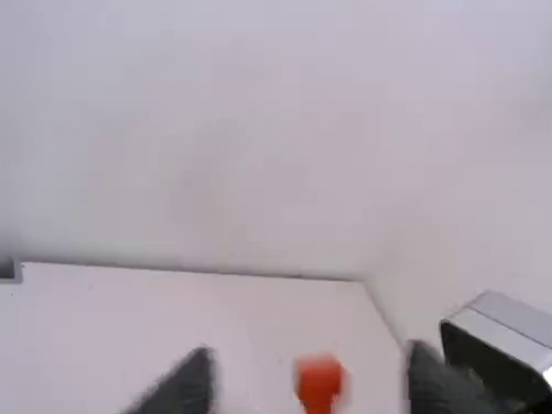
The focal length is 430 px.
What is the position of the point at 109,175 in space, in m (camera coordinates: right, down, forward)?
(-0.192, -0.036, 0.513)

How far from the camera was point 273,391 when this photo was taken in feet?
2.124

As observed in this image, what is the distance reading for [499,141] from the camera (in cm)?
85.1

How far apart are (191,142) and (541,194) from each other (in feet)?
2.295

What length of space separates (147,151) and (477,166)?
2.266 feet

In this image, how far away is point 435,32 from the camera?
56.7 cm

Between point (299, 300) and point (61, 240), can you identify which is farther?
point (299, 300)

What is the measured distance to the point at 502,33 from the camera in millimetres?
621

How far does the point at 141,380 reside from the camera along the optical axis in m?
0.525

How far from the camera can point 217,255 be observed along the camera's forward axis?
0.717 meters

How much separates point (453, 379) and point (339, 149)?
0.601 metres

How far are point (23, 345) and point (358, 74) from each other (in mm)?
502

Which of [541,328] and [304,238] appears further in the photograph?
[304,238]

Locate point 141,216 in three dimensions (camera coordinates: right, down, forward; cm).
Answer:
(-17.7, 1.3, 58.4)

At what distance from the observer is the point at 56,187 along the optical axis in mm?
493

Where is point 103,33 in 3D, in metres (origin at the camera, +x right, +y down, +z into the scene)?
(-0.153, -0.154, 0.394)

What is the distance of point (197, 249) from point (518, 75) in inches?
24.21

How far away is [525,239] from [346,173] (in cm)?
42.2

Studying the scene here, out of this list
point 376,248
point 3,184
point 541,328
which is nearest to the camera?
point 541,328

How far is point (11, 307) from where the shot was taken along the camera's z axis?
1.601 feet

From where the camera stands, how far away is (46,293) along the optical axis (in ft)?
1.727

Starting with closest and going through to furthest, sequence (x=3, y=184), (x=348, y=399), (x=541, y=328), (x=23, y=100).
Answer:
(x=541, y=328), (x=23, y=100), (x=3, y=184), (x=348, y=399)

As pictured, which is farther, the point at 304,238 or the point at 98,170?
the point at 304,238
